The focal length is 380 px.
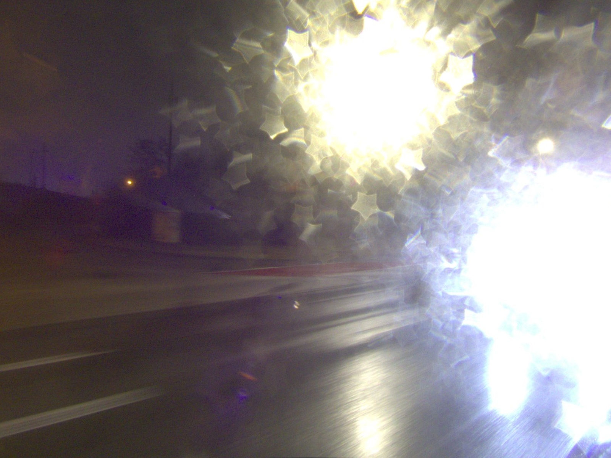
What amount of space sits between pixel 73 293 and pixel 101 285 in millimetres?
1154

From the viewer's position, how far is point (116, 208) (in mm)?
32546

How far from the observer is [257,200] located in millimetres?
25696

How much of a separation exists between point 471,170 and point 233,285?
16.3m

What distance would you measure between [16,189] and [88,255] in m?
52.2

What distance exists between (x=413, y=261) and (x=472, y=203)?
122 ft

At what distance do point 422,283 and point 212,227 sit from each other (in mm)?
16763

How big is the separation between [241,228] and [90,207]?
397 inches

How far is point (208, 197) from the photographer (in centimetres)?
2343

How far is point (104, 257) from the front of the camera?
1655 cm

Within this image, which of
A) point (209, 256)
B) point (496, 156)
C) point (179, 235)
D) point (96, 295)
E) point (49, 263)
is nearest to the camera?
point (96, 295)

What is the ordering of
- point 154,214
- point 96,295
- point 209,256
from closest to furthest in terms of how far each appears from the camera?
point 96,295
point 209,256
point 154,214

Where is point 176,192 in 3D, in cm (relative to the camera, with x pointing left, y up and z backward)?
(836, 226, -2476)

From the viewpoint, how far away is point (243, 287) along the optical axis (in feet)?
30.2

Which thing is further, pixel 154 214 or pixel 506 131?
pixel 154 214

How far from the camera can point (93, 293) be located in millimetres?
8090

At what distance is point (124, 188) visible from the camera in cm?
3536

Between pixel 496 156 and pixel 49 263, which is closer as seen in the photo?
pixel 49 263

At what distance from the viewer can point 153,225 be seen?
2632cm

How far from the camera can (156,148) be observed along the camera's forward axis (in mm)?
41467

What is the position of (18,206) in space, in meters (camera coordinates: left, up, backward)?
(34.27, 2.64, -45.72)

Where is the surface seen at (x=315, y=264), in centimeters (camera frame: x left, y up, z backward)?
(-44, -142, -1589)

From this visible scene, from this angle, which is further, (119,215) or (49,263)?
(119,215)
